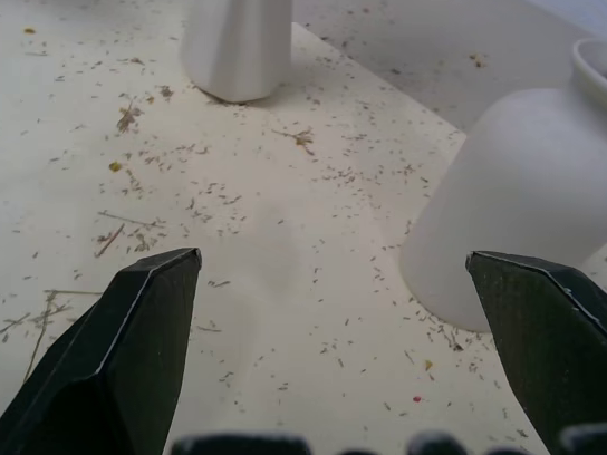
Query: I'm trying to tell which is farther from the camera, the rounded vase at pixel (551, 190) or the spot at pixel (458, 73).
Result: the spot at pixel (458, 73)
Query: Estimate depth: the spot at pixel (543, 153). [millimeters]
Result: 167 millimeters
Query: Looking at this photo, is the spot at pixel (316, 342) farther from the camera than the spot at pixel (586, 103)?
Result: yes
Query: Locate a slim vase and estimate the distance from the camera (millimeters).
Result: (240, 23), 269 millimeters
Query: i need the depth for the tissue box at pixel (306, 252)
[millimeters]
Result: no tissue box visible
